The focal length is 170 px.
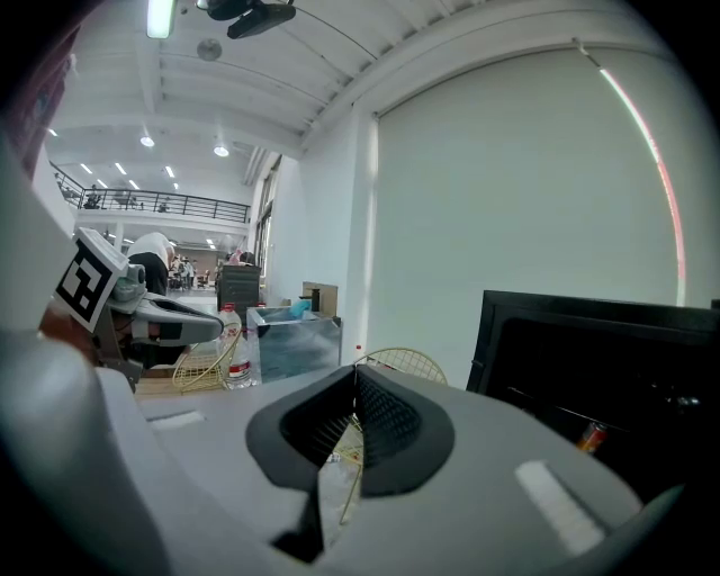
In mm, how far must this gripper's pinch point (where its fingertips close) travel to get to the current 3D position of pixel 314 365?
1027

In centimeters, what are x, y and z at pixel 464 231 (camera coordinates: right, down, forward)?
(56.9, -25.9, 76.3)

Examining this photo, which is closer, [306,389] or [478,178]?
[306,389]

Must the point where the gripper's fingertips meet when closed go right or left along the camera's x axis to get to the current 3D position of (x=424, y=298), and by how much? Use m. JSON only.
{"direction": "right", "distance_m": 0.417}

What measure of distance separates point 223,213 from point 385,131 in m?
5.70

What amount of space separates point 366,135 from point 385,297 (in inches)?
55.31

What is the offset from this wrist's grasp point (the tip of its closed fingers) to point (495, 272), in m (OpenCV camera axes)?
(0.662, -0.093, 0.540)

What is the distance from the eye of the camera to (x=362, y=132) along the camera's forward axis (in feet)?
3.92

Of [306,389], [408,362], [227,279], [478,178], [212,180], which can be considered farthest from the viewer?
[212,180]

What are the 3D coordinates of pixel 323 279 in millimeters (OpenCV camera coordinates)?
(-240, -16, 1357)

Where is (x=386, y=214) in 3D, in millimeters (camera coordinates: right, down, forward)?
(242, -490, 1174)

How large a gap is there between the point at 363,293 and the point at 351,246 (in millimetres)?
348

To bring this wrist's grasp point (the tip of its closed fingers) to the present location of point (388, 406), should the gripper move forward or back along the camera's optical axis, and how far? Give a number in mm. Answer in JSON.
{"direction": "back", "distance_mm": 32}

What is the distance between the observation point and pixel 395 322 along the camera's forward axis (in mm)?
1074

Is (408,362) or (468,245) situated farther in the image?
(408,362)

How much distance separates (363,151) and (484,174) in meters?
0.96

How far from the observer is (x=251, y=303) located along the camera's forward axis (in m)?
1.98

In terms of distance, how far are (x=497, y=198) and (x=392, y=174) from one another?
30.22 inches

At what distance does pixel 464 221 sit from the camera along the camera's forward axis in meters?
0.76

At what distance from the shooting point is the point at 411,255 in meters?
1.01

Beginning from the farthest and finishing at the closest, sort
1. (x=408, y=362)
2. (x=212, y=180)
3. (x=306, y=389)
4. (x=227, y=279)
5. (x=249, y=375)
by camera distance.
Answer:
(x=212, y=180), (x=227, y=279), (x=249, y=375), (x=408, y=362), (x=306, y=389)

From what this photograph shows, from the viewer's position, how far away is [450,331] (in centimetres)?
79.7

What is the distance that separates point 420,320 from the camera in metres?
0.94

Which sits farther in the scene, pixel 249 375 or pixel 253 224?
pixel 253 224

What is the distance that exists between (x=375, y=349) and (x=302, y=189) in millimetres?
1924

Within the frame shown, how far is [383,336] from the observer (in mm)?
1147

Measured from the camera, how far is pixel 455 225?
0.80m
